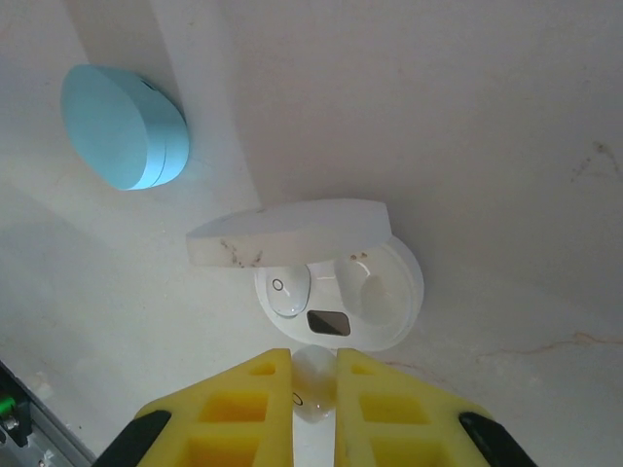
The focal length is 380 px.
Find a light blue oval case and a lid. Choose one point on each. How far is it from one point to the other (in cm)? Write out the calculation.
Light blue oval case: pixel (128, 131), depth ~ 14.3 cm
Lid: pixel (306, 233), depth ~ 8.3 cm
Difference in the image plane ~ 7.8 cm
Depth difference = 14.3 - 8.3 = 6.0 cm
Distance = sqrt(difference in the image plane**2 + depth difference**2) = sqrt(7.8**2 + 6.0**2) = 9.8 cm
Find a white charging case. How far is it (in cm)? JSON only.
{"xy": [364, 296], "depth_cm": 11.6}
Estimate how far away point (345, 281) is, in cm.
11.8
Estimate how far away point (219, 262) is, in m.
0.09
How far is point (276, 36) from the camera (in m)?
0.13
